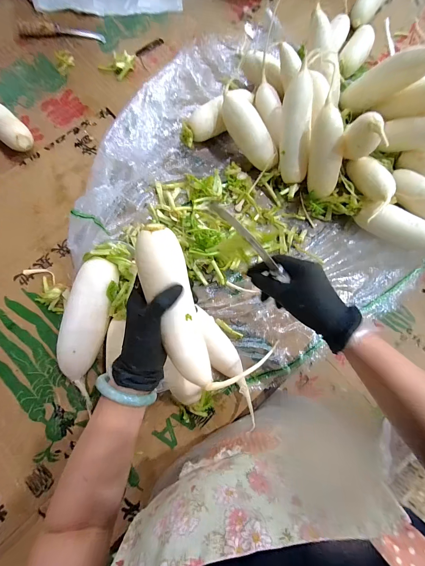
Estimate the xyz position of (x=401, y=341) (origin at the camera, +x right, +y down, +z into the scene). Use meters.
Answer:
(0.930, 0.289, 1.307)

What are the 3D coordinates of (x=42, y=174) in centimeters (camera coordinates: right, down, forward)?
(-35.1, -22.5, 54.7)

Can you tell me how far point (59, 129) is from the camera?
57.8 centimetres

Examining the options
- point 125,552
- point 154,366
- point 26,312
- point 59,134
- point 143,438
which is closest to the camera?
point 125,552

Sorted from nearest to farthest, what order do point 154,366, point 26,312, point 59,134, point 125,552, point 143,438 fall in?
point 125,552 → point 154,366 → point 143,438 → point 26,312 → point 59,134

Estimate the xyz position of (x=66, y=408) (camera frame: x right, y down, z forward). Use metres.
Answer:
(-0.254, 0.218, 0.461)

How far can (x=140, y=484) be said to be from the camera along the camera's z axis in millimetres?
421

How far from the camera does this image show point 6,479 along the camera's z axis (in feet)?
1.434

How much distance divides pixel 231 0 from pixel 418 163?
616 mm

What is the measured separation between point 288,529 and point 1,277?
591 millimetres

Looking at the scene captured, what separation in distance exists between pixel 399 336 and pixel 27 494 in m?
1.511

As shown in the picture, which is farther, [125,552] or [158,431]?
[158,431]

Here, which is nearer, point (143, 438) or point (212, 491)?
point (212, 491)

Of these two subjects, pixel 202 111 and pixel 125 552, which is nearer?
pixel 125 552

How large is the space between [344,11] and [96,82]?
1.941ft

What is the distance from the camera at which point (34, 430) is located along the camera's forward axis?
45.3 centimetres

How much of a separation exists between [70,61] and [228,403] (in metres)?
0.823

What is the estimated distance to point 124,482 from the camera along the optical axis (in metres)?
0.316

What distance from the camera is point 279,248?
0.514 metres

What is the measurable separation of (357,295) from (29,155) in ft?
2.352

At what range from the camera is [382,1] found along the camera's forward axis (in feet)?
2.033

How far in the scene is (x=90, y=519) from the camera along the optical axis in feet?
0.912

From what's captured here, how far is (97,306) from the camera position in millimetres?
431
